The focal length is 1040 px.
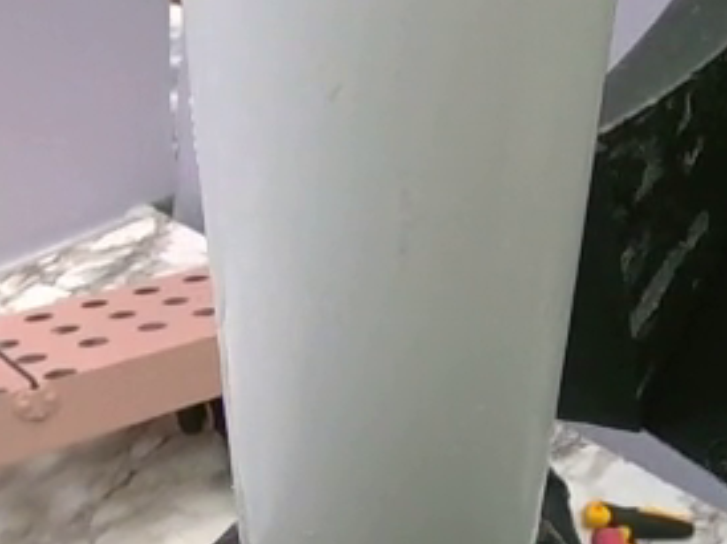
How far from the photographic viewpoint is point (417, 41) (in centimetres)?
7.1

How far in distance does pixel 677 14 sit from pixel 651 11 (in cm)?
53.6

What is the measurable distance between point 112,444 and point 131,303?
0.133 metres

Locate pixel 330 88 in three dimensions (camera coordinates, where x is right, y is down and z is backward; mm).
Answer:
(-2, -12, -74)

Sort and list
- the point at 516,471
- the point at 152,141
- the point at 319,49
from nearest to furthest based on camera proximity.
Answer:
the point at 319,49 → the point at 516,471 → the point at 152,141

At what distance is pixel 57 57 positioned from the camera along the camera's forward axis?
2.706ft

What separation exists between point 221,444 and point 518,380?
62.3 cm

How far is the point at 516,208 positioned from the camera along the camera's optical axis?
80 millimetres

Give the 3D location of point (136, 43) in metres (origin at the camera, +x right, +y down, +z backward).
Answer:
(-0.182, -0.181, -0.888)

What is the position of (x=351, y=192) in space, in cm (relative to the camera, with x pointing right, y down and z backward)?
(-0.1, -0.6, -7.7)

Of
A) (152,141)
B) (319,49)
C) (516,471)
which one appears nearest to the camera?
(319,49)

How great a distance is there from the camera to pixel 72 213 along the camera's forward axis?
89.7 centimetres

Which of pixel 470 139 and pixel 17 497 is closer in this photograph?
pixel 470 139

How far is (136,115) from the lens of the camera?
0.919 metres

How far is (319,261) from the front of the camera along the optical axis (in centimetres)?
8.0

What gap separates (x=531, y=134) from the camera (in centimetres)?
7.7

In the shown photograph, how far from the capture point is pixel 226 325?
0.093 m

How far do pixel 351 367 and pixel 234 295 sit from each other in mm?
12

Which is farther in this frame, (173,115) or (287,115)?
(173,115)

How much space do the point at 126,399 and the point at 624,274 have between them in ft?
1.380

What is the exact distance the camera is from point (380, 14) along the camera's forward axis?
0.232ft

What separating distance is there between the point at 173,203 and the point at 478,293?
939 millimetres

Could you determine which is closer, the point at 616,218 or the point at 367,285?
the point at 367,285
